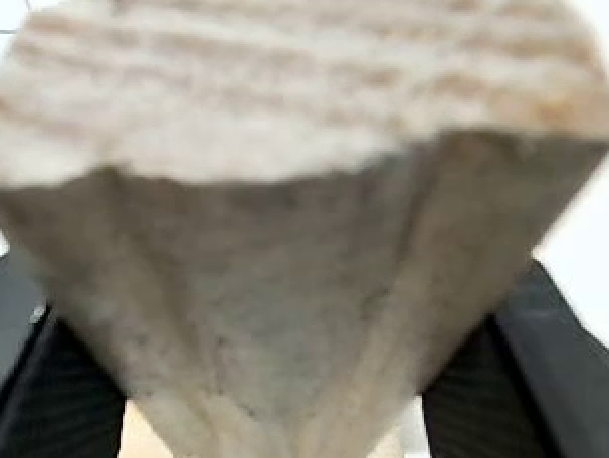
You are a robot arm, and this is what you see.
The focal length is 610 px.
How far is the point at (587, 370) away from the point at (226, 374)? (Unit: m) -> 0.037 m or so.
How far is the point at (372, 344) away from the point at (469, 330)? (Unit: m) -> 0.011 m or so.
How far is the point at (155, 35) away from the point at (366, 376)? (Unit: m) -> 0.045 m or so.
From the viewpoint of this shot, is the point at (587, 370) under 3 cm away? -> no
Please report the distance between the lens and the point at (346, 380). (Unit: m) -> Somewhere near 0.073 m.
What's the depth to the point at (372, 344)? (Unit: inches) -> It's about 2.6 in away.
